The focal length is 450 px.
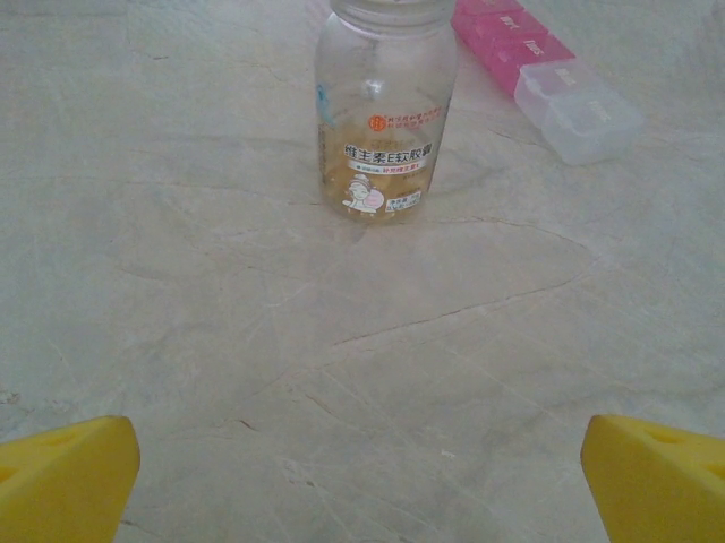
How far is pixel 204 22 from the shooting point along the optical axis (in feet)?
0.95

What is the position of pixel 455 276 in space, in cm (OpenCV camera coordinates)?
(4.0, 0.1, 18.0)

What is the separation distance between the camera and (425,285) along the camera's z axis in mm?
176

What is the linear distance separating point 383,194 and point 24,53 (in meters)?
0.24

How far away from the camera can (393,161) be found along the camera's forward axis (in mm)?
164

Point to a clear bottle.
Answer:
[385,108]

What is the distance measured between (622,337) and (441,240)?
0.257 feet

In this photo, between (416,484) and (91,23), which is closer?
(416,484)

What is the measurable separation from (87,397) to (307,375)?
0.07m

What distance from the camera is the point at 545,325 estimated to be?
0.17 metres

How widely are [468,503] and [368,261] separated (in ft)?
0.31

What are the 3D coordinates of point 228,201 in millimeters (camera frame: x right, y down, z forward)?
(-57, -32, 198)

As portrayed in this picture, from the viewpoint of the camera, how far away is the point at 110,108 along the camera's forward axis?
9.18 inches

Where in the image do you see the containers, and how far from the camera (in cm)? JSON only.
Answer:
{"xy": [549, 70], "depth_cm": 23.1}

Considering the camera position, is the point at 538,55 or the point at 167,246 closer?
the point at 167,246

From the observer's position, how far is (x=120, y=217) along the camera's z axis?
0.622 ft

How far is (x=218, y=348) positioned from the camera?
6.18 inches

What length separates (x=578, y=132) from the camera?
0.688ft

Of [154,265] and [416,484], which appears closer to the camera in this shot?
[416,484]
